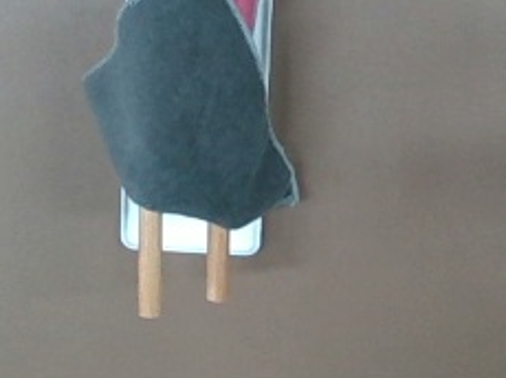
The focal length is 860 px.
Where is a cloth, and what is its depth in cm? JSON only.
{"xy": [177, 95], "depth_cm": 50.4}
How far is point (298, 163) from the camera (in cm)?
64.2
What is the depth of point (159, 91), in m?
0.502
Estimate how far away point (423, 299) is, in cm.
65.8
